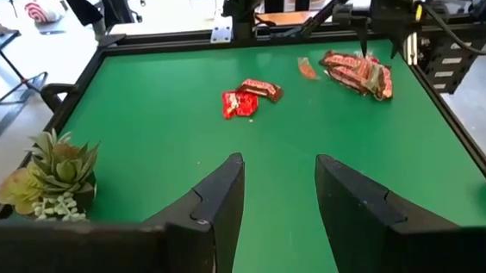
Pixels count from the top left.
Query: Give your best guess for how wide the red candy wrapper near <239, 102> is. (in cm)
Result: 6.5 centimetres
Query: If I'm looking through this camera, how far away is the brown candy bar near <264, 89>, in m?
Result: 0.552 metres
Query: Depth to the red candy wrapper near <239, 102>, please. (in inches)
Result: 21.4 inches
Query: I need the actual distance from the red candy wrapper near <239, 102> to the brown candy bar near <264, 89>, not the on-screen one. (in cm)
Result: 5.6 centimetres
